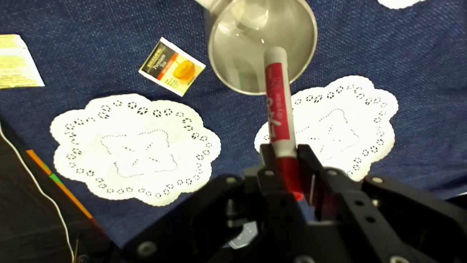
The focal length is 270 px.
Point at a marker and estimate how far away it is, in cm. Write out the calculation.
Location: (279, 102)
Edges: (269, 126), (292, 123)
Span in pixels = √((292 − 269)² + (126 − 123)²) = 23 px
Real span ≈ 1.5 cm
Depth = focal length × real span / span in pixels = 270 × 1.5 / 23 = 17.6 cm
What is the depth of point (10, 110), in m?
0.338
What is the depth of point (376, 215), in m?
0.091
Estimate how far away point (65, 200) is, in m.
1.552
